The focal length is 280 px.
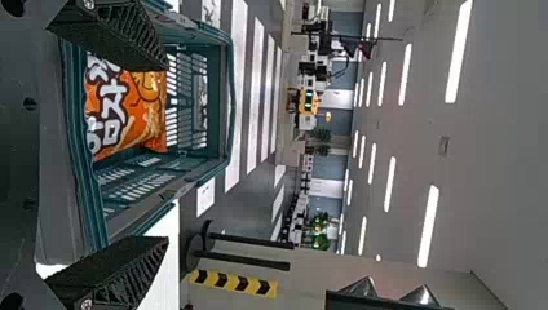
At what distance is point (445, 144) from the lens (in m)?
3.679

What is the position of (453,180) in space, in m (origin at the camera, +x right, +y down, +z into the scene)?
(2.185, 0.325, 3.399)

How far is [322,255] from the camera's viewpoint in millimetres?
3005

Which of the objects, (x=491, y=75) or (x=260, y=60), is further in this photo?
(x=260, y=60)

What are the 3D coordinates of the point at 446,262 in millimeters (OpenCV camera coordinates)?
(2082, 1322, 3354)

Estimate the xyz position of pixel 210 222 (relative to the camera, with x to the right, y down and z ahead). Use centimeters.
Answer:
(-65.2, 70.5, 284.9)

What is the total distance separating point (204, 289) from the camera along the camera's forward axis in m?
2.498

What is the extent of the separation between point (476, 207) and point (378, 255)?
13.495 ft

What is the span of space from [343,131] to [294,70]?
18.891 ft

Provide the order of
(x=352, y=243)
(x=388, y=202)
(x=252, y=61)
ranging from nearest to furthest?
(x=252, y=61)
(x=388, y=202)
(x=352, y=243)

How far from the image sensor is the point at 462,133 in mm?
3307

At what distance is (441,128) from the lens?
3.876 meters

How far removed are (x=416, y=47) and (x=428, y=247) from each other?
3.681 metres

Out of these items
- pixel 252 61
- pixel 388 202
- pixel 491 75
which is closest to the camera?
pixel 491 75

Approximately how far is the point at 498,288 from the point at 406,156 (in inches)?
124.38

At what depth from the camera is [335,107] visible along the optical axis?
12.963 meters

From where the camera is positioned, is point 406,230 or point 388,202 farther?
point 388,202

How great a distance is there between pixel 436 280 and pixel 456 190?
1178 mm

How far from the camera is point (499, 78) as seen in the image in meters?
2.706

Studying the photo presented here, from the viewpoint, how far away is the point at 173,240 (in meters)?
0.625

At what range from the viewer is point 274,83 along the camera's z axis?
5.585m

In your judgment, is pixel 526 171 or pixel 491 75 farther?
pixel 491 75

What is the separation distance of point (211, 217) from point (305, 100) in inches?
181.78
